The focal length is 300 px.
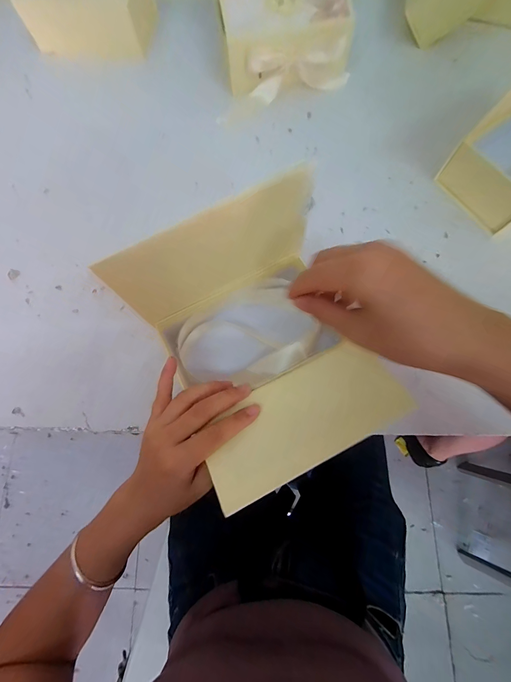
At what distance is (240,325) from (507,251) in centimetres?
32.4

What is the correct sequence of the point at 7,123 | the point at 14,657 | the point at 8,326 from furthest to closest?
the point at 7,123, the point at 8,326, the point at 14,657

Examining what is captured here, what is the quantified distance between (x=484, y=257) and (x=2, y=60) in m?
0.730

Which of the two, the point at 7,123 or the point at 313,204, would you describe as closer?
the point at 313,204

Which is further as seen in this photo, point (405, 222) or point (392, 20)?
point (392, 20)

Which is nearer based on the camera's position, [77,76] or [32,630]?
[32,630]

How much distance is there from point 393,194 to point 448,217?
0.071 metres

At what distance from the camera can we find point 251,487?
220mm

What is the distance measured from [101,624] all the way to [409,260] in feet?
3.952

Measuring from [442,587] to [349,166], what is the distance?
1154 millimetres

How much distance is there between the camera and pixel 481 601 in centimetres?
91.7

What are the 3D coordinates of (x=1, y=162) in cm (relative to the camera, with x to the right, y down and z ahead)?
(-33.4, -23.5, 39.4)

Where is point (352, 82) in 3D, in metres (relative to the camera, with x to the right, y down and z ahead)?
(0.135, -0.360, 0.418)

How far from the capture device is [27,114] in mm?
419

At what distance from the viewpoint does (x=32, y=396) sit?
1.049 feet

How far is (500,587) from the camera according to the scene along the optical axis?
84.3 centimetres

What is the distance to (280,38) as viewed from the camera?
37.4 cm

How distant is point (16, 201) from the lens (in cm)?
38.2

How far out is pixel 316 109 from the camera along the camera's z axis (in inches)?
16.15

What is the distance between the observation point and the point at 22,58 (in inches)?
17.78

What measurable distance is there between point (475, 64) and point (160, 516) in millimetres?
683

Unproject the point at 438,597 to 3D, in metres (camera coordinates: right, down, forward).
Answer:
(0.540, 0.755, 0.881)

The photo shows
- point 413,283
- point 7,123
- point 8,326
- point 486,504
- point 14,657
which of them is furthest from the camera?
point 486,504
